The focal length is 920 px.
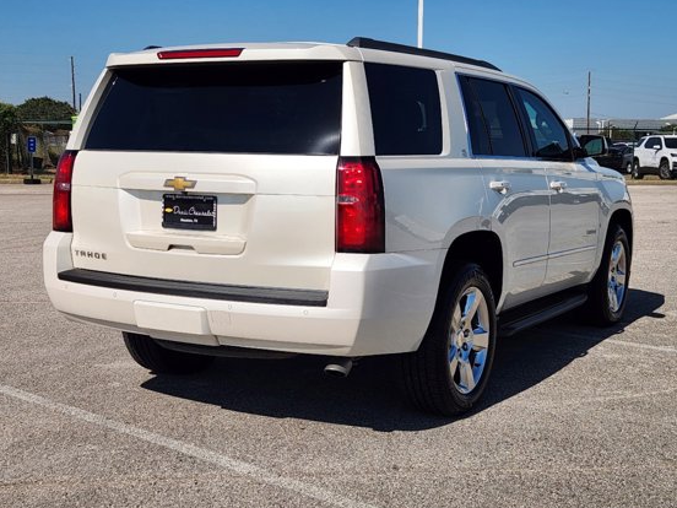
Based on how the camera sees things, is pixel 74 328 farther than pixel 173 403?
Yes

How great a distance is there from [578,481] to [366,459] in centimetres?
96

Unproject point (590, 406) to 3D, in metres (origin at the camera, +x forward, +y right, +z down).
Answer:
(5.23, 1.43, 0.87)

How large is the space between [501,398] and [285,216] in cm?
193

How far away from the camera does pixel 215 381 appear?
5.77 m

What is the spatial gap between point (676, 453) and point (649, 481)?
45 centimetres

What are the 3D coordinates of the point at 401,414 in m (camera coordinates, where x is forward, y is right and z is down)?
(5.06, 0.35, 0.88)

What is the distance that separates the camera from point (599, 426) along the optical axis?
4861 mm

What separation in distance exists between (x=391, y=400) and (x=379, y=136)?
1660 mm

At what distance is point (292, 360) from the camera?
20.4 feet

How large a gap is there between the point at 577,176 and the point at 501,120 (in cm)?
113

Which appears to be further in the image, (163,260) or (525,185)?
(525,185)

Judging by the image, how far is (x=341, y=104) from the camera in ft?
14.4

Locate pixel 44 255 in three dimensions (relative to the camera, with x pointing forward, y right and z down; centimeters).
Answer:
(513, -165, 1)

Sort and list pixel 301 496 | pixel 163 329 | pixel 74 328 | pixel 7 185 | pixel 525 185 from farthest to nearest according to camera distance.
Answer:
pixel 7 185, pixel 74 328, pixel 525 185, pixel 163 329, pixel 301 496

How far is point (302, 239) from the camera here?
14.1 feet

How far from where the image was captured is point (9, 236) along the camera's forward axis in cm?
1396

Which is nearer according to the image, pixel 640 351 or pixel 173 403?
pixel 173 403

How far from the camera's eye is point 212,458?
4.30m

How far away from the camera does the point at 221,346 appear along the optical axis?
4.57 meters

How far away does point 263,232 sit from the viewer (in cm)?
435

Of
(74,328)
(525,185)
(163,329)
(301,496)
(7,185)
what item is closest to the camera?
(301,496)

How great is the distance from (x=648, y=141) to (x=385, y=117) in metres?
35.0
